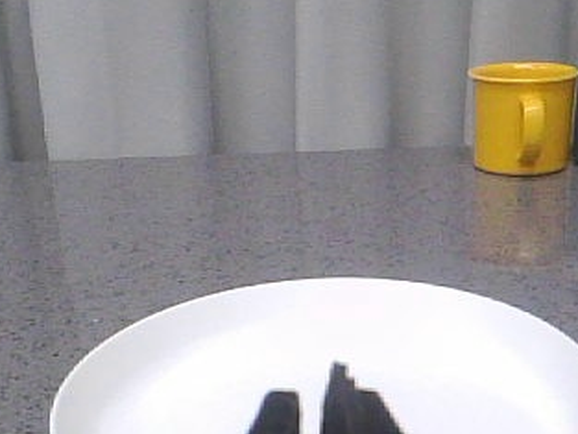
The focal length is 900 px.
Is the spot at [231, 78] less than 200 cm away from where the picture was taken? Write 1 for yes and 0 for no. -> 1
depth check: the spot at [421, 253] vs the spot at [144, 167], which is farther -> the spot at [144, 167]
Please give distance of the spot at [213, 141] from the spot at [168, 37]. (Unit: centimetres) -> 8.8 cm
